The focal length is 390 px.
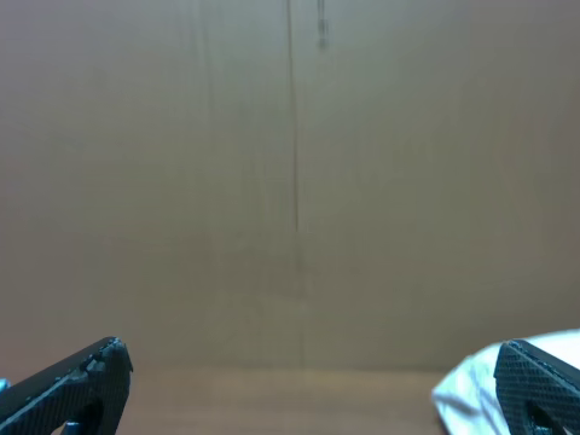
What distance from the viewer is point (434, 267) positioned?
1.929 ft

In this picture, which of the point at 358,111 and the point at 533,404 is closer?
the point at 533,404

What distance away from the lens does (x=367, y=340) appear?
0.629m

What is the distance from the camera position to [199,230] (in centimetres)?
65.8

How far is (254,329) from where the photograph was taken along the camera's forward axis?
26.28 inches

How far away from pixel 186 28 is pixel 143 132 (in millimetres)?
176

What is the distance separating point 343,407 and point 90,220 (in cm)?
51.9

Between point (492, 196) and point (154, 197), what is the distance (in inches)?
20.92

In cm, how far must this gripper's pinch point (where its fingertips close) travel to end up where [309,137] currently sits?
52.2

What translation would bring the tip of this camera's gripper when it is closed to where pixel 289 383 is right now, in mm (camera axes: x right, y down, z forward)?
(-5, 228, 525)

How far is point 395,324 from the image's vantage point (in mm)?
616

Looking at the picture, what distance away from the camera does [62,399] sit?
7.3 cm

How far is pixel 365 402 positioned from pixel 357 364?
0.097m

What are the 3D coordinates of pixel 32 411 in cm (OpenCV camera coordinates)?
(-4.2, 3.2, 6.6)

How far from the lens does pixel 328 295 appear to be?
0.630 meters

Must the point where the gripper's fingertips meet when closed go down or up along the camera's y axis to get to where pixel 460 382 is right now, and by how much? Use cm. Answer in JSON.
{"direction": "down", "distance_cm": 16.4}

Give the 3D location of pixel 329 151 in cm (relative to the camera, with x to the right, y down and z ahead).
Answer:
(6.0, -9.9, 59.0)

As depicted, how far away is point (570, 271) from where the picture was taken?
54.8cm

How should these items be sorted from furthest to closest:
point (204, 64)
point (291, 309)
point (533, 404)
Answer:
point (291, 309) → point (204, 64) → point (533, 404)

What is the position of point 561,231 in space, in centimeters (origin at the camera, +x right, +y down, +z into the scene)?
(39.3, 2.0, 54.3)

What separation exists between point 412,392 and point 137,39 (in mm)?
681

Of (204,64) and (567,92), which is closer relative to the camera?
(567,92)

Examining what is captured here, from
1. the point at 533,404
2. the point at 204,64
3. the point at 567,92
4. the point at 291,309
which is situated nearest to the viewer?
the point at 533,404

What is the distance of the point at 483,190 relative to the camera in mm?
554

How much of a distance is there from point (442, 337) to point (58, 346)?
69.9 cm

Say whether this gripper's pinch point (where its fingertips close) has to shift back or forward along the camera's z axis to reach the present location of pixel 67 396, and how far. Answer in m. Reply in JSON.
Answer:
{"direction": "back", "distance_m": 0.021}
